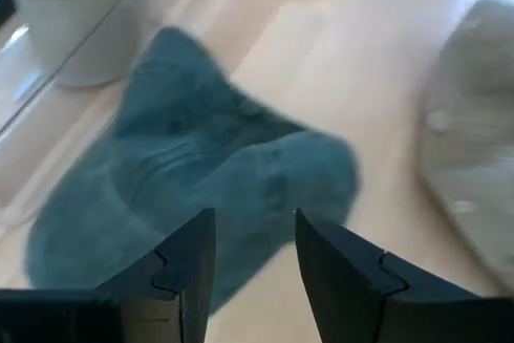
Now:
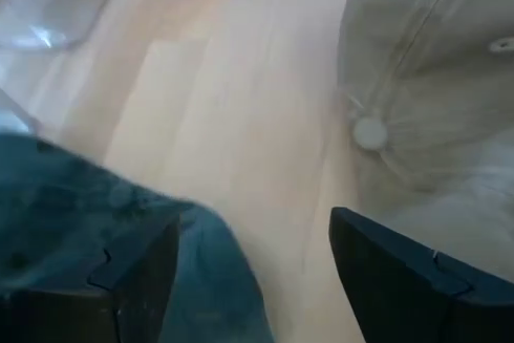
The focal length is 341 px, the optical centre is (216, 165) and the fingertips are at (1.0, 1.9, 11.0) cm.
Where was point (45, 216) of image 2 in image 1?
[194, 104]
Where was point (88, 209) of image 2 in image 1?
[217, 110]
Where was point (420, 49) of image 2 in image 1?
[491, 80]
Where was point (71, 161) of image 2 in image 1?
[218, 70]
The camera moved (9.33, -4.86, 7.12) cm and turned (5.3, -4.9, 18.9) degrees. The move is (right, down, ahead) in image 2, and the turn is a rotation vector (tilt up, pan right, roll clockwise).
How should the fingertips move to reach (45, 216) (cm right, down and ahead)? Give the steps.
Same point in image 1: (194, 104)
Lens distortion: small
With the camera's turn undone = (194, 104) rotated by (-5.3, 4.9, -18.9) degrees = (210, 141)
Shift in x = 210 − 45 = 165 px
Pixels from centre = 210 − 216 = -6 px
Depth = (focal length × move right − pixels from centre × move ahead) / shift = (341 × 9.33 − (-6) × 7.12) / 165 = (3181.53 − (-42.72)) / 165 = 3224.25 / 165 = 19.5 cm
Right of the camera = (x − centre x) × depth / focal length = (45 − 216) × 19.5 / 341 = -9.8 cm
Down from the camera = (y − centre y) × depth / focal length = (216 − 165) × 19.5 / 341 = 2.9 cm
From the fingertips = (right, down, depth) − fingertips = (-9.8, 2.9, 19.5) − (1.0, 1.9, 11.0) = (-10.8, 1.0, 8.5) cm
Between the fingers? no
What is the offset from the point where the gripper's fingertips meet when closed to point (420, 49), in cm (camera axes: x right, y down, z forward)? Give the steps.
Same point in image 1: (491, 80)
Lens distortion: small
With the camera's turn undone = (491, 80) rotated by (-5.3, 4.9, -18.9) degrees = (492, 16)
Shift in x = 492 − 420 = 72 px
Pixels from centre = 492 − 216 = 276 px
Depth = (focal length × move right − pixels from centre × move ahead) / shift = (341 × 9.33 − 276 × 7.12) / 72 = (3181.53 − 1965.12) / 72 = 1216.41 / 72 = 16.9 cm
Right of the camera ≈ 10.3 cm
Down from the camera ≈ -5.8 cm
From the fingertips = (right, down, depth) − fingertips = (10.3, -5.8, 16.9) − (1.0, 1.9, 11.0) = (9.3, -7.7, 5.9) cm
Between the fingers? no
